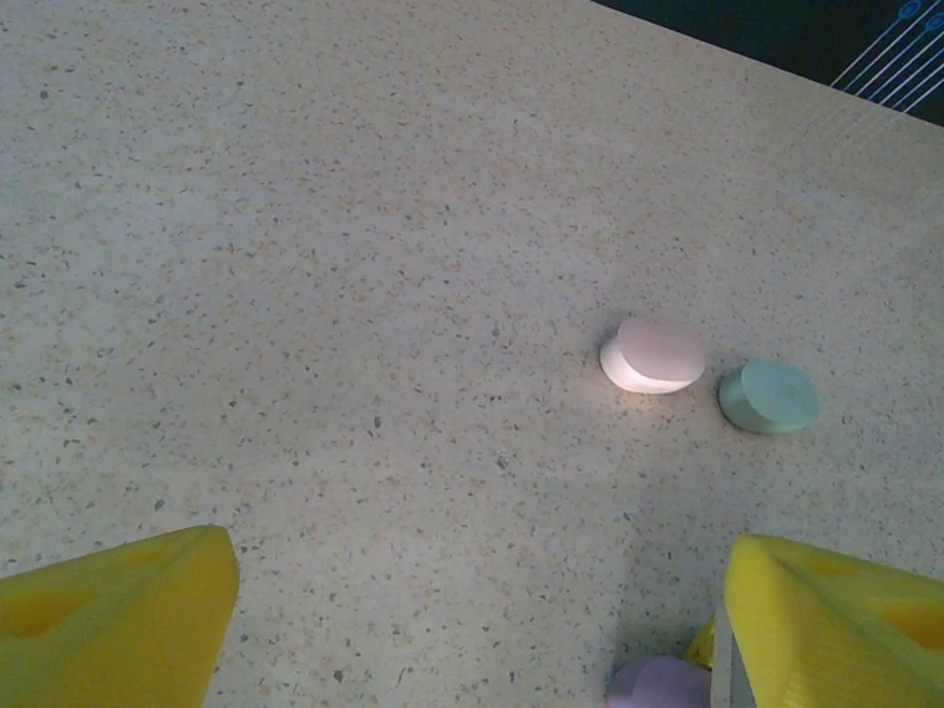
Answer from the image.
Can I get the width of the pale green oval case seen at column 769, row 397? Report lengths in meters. 0.043 meters
